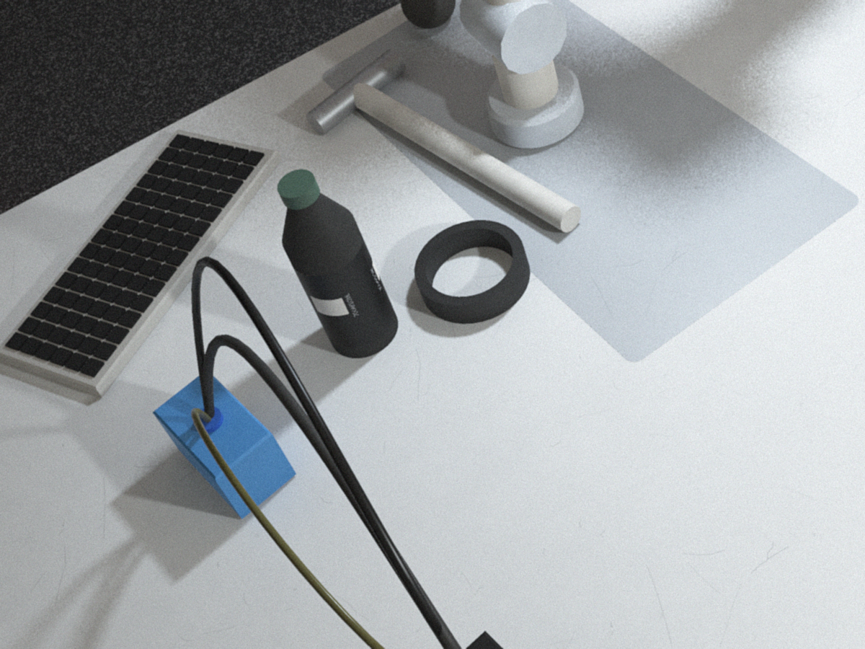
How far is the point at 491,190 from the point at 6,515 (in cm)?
50.5

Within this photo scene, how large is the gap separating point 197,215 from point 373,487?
369mm

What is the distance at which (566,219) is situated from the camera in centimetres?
115.5

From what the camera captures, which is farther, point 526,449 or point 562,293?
point 562,293

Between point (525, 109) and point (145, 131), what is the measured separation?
5.848ft

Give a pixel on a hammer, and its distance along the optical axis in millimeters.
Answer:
[437, 140], 1250 millimeters

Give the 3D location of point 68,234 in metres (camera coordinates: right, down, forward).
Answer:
(-0.360, -0.089, 1.338)

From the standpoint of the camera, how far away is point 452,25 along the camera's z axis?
1.391m

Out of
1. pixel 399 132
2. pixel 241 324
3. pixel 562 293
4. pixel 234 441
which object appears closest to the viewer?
pixel 234 441

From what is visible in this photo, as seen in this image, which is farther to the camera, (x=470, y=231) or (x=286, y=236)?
(x=470, y=231)

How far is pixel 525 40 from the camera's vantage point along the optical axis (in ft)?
3.789

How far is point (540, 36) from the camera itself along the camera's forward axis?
116.0 centimetres

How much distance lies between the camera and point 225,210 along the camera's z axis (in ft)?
4.196

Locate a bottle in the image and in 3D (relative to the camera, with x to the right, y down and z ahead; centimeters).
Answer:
[335,268], at (-7.6, -4.4, 105.5)

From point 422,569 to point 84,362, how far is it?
39.0 centimetres

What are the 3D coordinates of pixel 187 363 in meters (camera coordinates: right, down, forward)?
(-0.215, 0.034, 1.186)

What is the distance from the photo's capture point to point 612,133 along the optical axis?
1232mm

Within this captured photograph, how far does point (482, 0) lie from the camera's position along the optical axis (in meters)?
1.166

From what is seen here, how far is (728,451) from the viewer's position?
992 millimetres
